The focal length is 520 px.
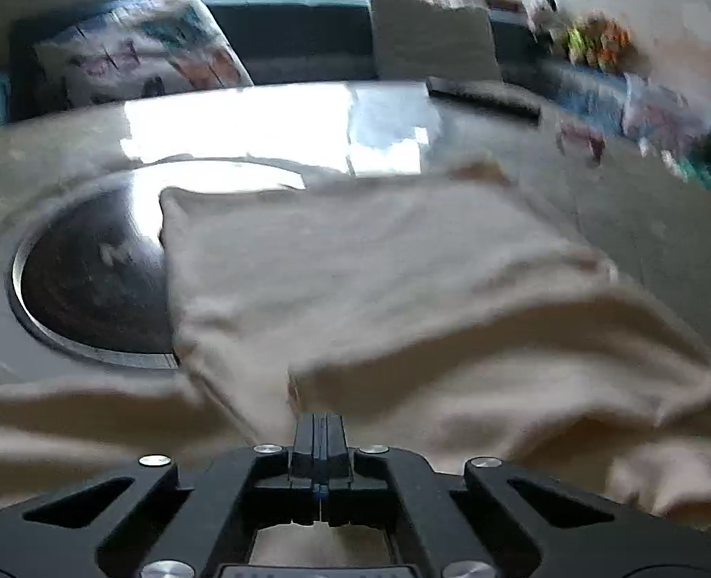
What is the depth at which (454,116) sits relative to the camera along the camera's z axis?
2.026 feet

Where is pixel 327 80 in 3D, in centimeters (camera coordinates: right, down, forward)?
(-10.6, -84.3, 197.0)

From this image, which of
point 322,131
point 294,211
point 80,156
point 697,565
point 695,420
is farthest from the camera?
point 322,131

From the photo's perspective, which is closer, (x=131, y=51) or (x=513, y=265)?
(x=513, y=265)

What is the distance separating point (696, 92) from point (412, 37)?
125.2cm

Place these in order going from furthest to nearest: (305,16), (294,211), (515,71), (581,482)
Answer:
1. (515,71)
2. (305,16)
3. (294,211)
4. (581,482)

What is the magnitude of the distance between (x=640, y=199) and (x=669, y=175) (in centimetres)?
15.7

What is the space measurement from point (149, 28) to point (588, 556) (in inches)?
69.69

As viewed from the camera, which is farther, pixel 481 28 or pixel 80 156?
pixel 481 28

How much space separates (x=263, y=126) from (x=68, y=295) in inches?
12.11

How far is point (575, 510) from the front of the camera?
0.262 feet

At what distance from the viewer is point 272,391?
221 millimetres

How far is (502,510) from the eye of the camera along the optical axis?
80 millimetres

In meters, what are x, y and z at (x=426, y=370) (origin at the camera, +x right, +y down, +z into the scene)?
(0.032, 0.036, 0.228)

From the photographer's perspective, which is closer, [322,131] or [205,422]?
[205,422]

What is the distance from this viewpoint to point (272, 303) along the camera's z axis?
0.274 meters

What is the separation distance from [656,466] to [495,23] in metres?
2.402

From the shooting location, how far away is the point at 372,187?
400 millimetres

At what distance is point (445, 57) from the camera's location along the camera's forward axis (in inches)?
78.57

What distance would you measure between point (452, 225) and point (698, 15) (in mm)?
2170

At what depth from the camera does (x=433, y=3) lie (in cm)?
191.3

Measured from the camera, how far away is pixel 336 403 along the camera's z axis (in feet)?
0.670

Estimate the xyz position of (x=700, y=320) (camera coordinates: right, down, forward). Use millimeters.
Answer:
(247, 20, 309)
